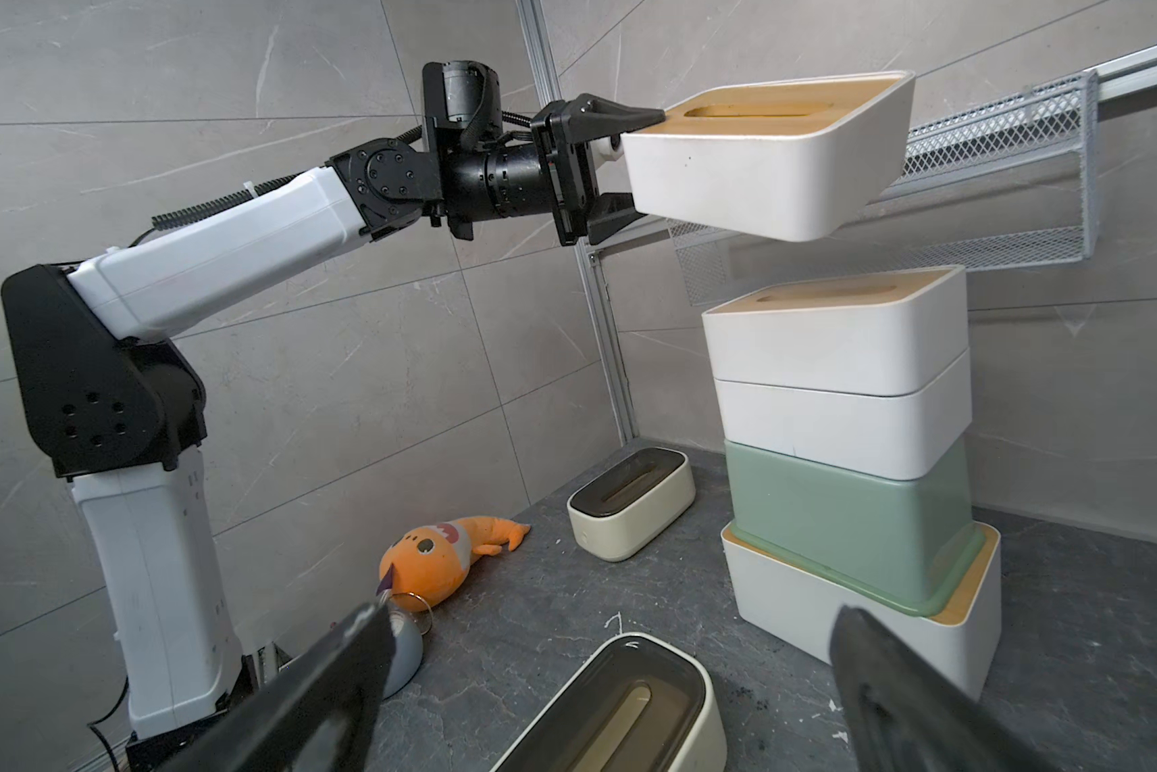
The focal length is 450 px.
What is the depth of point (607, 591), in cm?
57.7
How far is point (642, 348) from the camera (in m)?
0.978
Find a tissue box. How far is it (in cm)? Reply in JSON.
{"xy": [765, 165], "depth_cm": 26.1}
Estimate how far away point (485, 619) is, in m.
0.588
